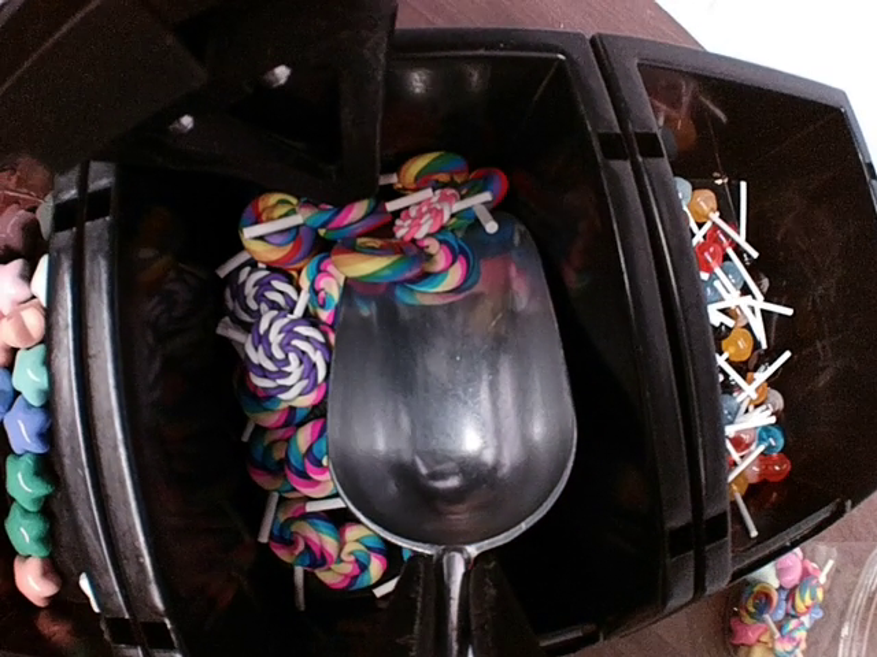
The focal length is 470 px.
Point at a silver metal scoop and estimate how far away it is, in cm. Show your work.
Pixel: (452, 418)
Edges: (335, 476), (574, 414)
Apparent size = √((574 - 335)² + (476 - 414)²) = 247 px
True size ≈ 5.7 cm
Distance from the camera = focal length · true size / apparent size = 470 · 5.7 / 247 = 10.8 cm
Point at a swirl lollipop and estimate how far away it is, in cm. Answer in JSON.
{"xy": [361, 564], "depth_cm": 13.6}
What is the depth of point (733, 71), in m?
0.106
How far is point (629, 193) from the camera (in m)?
0.093
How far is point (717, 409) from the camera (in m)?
0.087
